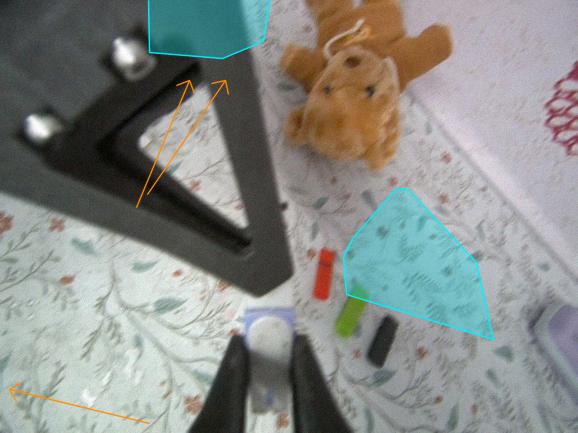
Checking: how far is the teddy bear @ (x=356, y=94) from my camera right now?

275mm

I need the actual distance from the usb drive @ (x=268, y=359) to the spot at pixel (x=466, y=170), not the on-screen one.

484mm

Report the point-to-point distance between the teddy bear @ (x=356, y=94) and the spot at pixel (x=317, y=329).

251mm

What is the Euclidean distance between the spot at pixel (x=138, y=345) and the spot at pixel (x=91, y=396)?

49mm

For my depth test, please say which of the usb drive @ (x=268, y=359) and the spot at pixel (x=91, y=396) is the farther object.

the spot at pixel (x=91, y=396)

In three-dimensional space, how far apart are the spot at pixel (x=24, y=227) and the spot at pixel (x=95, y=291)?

92mm

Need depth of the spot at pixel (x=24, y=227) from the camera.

217mm

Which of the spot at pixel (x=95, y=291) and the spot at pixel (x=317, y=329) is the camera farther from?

the spot at pixel (x=317, y=329)

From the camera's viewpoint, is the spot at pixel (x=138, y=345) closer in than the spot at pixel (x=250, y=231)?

no

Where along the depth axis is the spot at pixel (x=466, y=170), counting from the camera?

439mm

